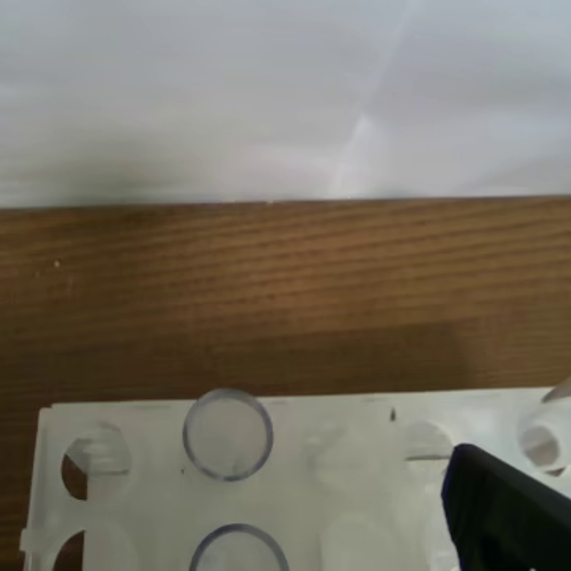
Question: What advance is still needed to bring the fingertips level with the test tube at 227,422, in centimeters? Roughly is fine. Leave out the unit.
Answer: 3

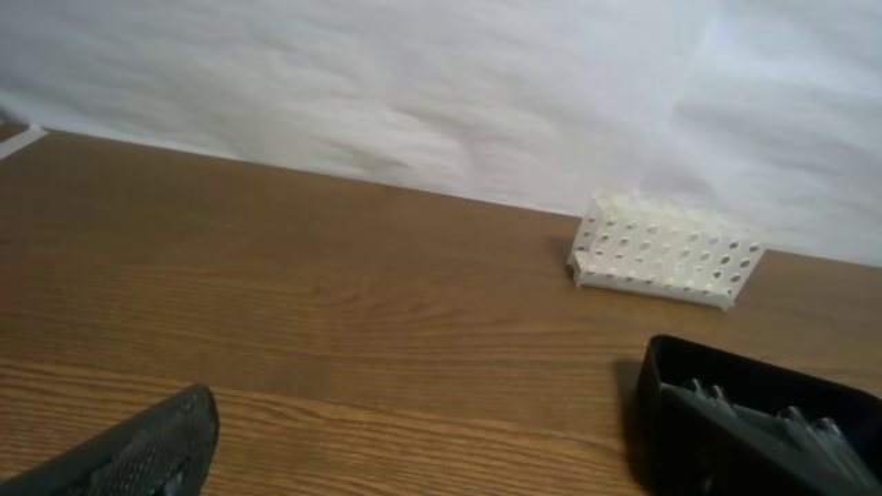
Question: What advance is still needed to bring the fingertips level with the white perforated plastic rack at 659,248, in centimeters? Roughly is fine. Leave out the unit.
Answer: 36

